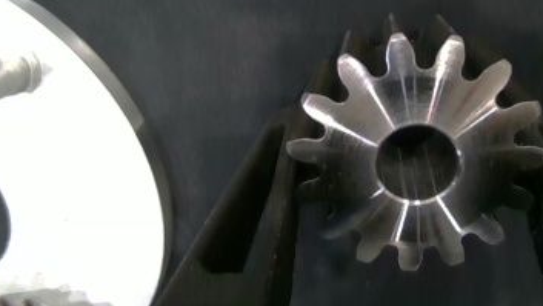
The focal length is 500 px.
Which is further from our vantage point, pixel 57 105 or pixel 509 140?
pixel 57 105

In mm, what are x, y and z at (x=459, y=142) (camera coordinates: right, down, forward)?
(36, -2, 90)

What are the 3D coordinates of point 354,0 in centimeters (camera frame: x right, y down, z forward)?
(2.1, -3.8, 12.2)

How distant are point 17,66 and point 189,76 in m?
0.041

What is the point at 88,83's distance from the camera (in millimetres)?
137

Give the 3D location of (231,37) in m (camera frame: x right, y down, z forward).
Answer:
(-0.010, -0.030, 0.131)

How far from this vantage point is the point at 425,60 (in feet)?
0.317

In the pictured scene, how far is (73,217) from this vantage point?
0.154 metres

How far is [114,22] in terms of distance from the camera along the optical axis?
0.442 ft

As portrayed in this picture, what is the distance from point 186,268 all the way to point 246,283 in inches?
0.41

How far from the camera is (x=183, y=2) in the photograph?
130mm

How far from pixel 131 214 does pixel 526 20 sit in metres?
0.119

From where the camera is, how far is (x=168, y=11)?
0.430 ft

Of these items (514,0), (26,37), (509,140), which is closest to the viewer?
(509,140)

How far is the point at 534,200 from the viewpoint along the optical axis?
0.090 m

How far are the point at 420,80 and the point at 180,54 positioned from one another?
0.069 meters

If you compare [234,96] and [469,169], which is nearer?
[469,169]

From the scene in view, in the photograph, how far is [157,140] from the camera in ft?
0.478

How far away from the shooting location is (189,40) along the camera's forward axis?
0.133 meters

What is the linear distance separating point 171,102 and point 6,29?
0.136ft

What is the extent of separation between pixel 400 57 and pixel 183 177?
0.080m

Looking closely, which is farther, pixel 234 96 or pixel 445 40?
pixel 234 96

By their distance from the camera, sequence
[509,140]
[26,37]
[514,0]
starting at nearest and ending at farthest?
1. [509,140]
2. [514,0]
3. [26,37]
